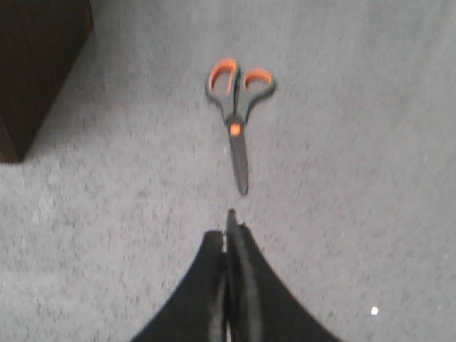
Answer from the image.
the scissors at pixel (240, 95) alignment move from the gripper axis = 15mm to the right / 45mm down
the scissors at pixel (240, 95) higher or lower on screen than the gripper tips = higher
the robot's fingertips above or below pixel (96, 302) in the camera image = above
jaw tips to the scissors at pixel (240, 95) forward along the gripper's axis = 359mm
